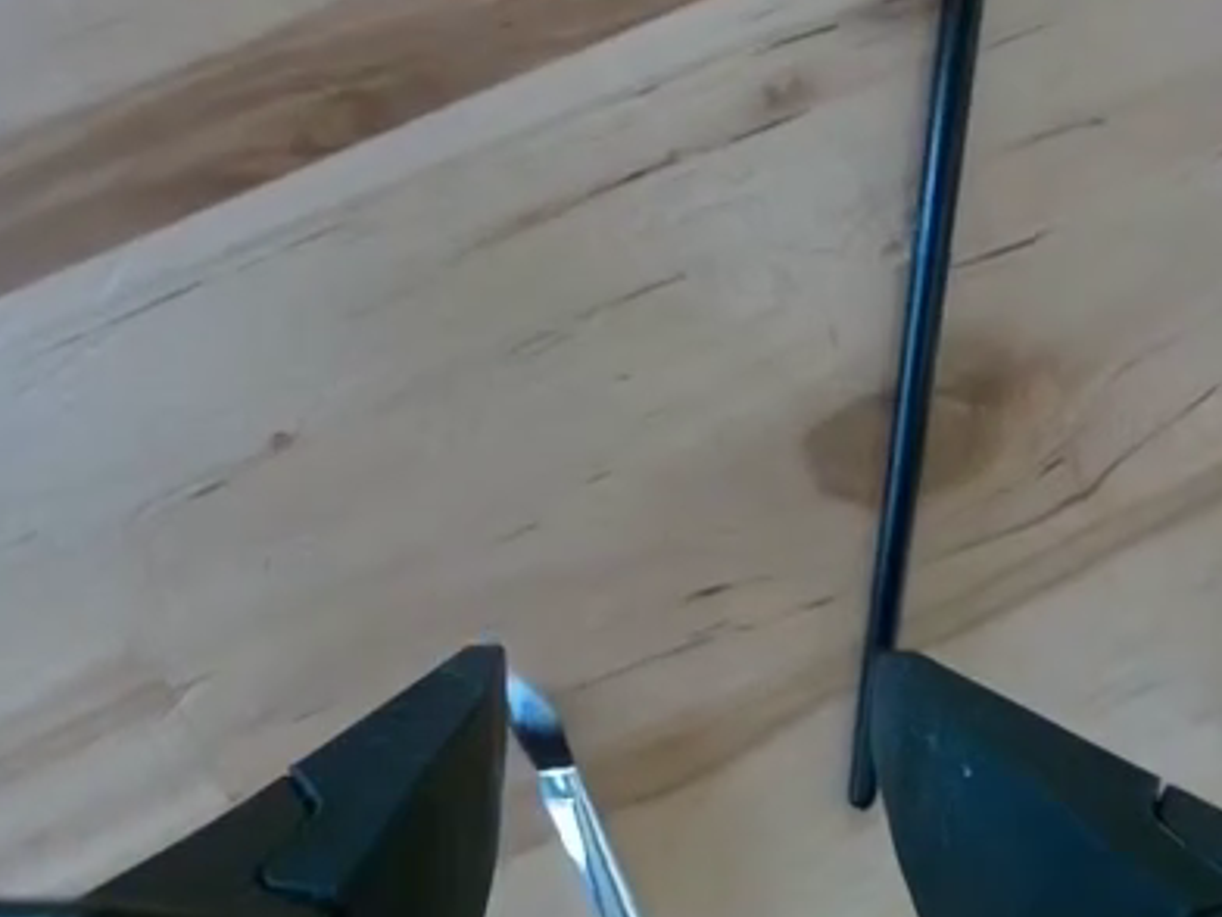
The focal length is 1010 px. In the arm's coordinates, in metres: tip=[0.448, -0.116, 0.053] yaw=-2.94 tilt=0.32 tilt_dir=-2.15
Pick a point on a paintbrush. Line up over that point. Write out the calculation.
Paintbrush: pixel (534, 718)
Going straight down, the gripper lands at: (611, 631)
Error right in the picture ≈ -0.011 m
Error up in the picture ≈ -0.012 m
Picture right, in the arm's axes = (cos(yaw), sin(yaw)) = (cos(-2.94), sin(-2.94)) = (-0.980, -0.200)
Picture up, in the arm's axes = (-sin(yaw), cos(yaw)) = (0.200, -0.980)
Move = error right * picture right + error up * picture up = -0.011 * (-0.980, -0.200) + (-0.012) * (0.200, -0.980) = (0.008, 0.014) m
Goal = tip + move = (0.448, -0.116) + (0.008, 0.014) = (0.456, -0.102) m
Distance to move = sqrt(0.008^2 + 0.014^2) = 0.016 m
Lined up before moving (within 0.02 m)? 0.016 < 0.02, so yes
